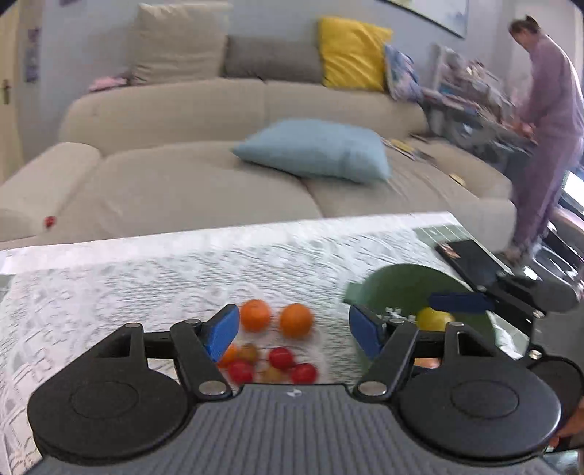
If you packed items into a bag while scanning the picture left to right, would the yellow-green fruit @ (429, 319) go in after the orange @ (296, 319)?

Yes.

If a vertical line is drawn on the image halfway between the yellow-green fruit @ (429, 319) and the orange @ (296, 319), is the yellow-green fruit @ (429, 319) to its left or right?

Right.

